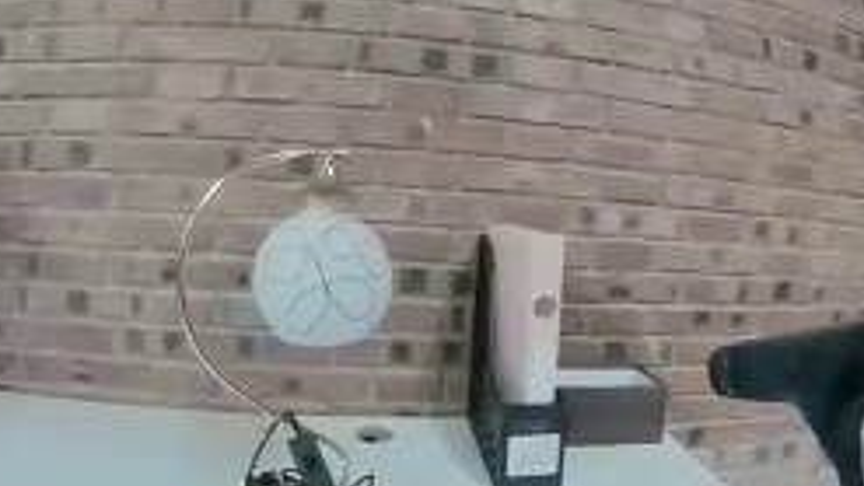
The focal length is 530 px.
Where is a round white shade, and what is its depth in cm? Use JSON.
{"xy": [320, 263], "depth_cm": 43.5}
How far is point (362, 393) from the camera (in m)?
0.82
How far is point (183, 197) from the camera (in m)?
0.73
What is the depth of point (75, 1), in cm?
64.9
